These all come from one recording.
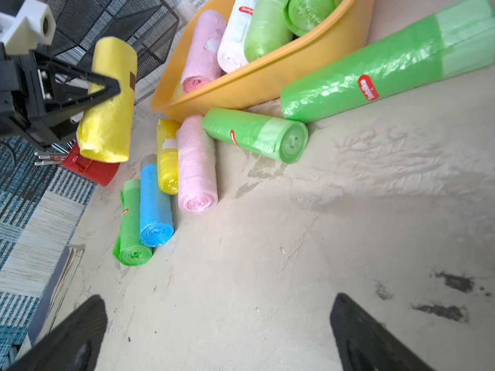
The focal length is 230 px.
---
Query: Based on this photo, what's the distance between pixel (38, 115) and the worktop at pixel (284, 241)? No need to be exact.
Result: The distance is about 10 inches.
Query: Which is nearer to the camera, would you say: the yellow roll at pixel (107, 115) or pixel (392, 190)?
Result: Pixel (392, 190) is closer.
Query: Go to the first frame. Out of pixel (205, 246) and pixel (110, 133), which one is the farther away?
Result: My answer is pixel (205, 246).
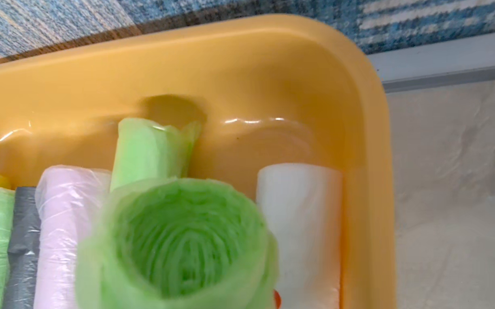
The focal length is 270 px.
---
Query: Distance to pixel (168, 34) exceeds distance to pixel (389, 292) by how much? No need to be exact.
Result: 2 inches farther.
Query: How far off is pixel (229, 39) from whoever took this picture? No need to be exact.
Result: Close to 6 inches.
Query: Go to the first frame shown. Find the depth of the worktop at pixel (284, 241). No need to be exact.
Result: I'd estimate 9 inches.
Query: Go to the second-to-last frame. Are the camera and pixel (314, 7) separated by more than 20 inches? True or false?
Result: False.
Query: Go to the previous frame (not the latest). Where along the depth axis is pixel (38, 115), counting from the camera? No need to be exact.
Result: Somewhere near 8 inches.
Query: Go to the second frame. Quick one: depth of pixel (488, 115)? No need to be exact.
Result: Estimated at 7 inches.
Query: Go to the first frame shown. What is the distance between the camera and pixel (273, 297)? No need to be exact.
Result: That's 8 inches.
